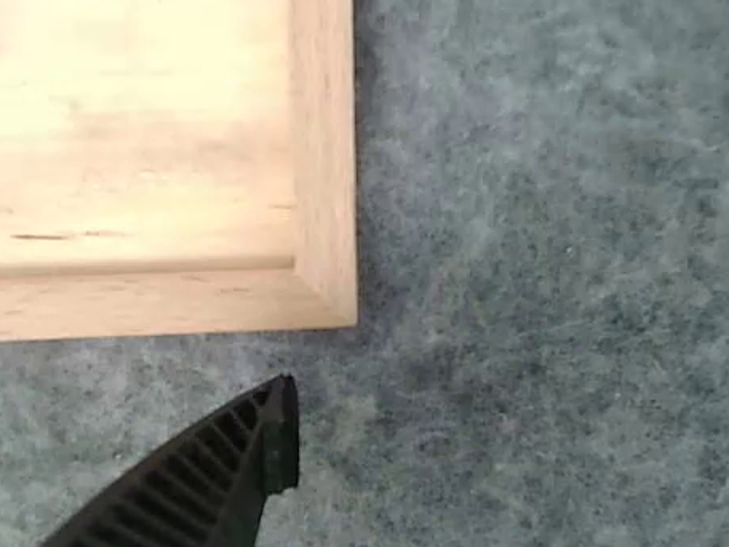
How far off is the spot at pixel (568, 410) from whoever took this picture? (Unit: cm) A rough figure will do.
14 cm
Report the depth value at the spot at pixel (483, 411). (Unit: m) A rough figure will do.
0.14 m
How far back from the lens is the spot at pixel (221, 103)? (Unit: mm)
127 mm
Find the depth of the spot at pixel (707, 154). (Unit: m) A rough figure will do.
0.14 m
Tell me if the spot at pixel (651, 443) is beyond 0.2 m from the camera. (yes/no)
no
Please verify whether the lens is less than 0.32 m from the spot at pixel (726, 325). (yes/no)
yes
